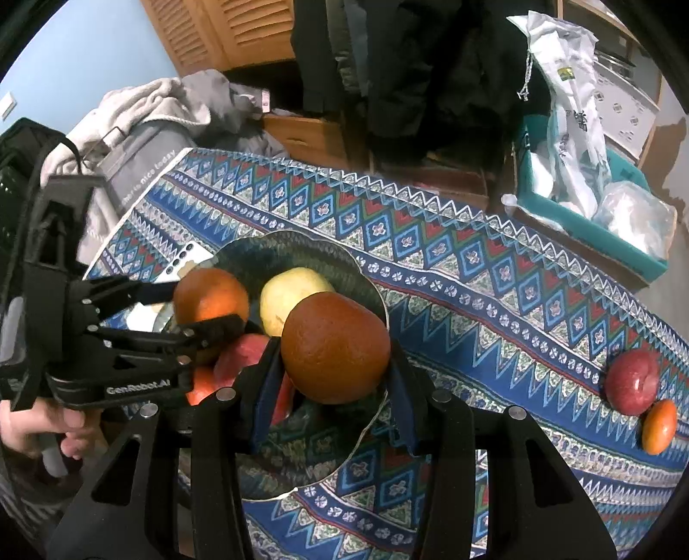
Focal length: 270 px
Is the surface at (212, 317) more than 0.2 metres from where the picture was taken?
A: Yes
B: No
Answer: B
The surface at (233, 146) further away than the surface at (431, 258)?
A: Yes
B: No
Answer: A
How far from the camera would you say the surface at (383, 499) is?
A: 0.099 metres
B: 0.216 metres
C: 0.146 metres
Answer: C
